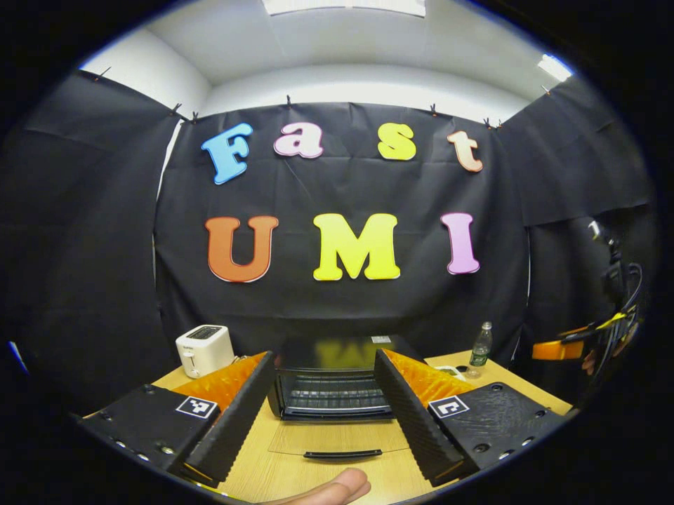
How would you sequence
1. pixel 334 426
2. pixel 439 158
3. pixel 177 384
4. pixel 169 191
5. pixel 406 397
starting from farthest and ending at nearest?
pixel 439 158 > pixel 169 191 > pixel 177 384 > pixel 334 426 > pixel 406 397

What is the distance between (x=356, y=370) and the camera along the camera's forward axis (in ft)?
1.24

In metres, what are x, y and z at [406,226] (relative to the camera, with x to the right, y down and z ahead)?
(0.286, -0.120, 0.890)

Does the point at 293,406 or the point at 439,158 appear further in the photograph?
the point at 439,158

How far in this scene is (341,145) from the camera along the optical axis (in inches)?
36.30

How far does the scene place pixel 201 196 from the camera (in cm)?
83.5

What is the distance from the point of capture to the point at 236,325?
79.3 centimetres

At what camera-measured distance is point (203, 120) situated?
0.86m

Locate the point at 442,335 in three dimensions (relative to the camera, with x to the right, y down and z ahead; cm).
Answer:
(45.5, 39.8, 82.1)

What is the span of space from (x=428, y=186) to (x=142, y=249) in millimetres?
1292

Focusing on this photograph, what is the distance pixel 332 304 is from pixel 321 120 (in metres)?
0.97

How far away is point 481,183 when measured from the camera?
2.924 feet

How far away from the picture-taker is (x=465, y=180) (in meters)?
0.92

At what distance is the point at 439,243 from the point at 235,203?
2.848 feet

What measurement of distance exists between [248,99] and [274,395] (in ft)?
5.05

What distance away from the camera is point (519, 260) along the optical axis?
82.3cm

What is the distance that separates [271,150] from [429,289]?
0.96m

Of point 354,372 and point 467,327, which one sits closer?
point 354,372

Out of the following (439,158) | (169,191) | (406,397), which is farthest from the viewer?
(439,158)

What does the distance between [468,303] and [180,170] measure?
1.50 m

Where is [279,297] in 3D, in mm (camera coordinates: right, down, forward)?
(-222, 197, 825)

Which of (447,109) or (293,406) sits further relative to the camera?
(447,109)

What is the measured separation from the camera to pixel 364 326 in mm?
810
